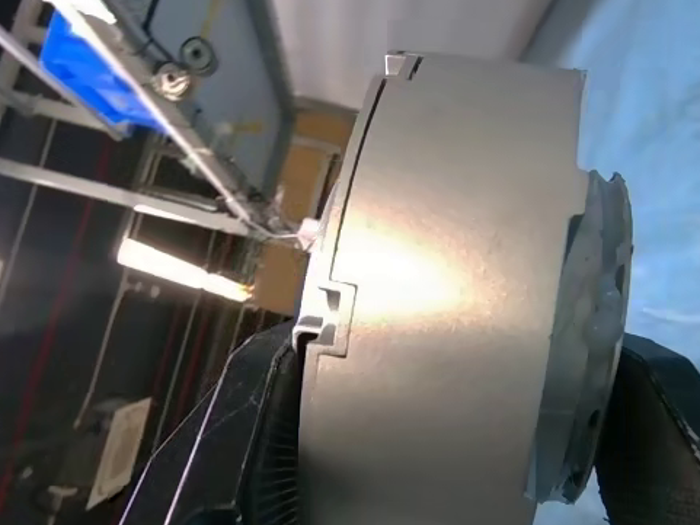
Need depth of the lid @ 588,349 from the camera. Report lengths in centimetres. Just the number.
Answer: 8
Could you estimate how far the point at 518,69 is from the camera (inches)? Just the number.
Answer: 4
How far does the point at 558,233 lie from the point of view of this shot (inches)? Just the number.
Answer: 3
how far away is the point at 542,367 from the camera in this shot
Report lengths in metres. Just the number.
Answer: 0.07
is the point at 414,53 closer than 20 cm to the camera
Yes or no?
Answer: yes
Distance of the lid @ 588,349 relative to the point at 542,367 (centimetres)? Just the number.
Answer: 1
